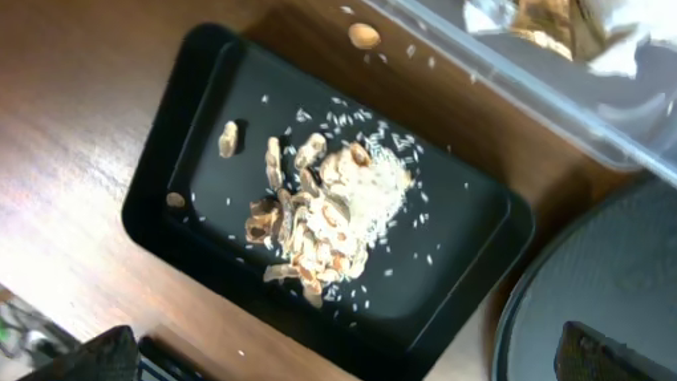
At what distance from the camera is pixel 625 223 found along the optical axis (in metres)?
0.295

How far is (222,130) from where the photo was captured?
35.1 cm

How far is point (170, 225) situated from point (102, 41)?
16.1cm

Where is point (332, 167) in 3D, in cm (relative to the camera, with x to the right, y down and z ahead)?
(-0.4, -1.7, 33.2)

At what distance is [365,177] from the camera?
1.082 ft

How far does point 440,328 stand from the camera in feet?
1.107

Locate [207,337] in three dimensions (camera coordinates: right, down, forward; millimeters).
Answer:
(-124, 140, 411)

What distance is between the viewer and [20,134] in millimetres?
401

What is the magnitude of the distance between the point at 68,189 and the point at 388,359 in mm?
329

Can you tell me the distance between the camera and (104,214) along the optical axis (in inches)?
15.83

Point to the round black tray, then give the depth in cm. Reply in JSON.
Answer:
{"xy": [643, 288], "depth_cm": 30.4}

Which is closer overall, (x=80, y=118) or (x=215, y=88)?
(x=215, y=88)

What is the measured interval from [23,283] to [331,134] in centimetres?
36.6

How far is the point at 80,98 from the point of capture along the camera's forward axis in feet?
1.236

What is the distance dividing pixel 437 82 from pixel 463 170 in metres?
0.066

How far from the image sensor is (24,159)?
0.407 metres

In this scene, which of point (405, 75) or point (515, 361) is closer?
point (405, 75)
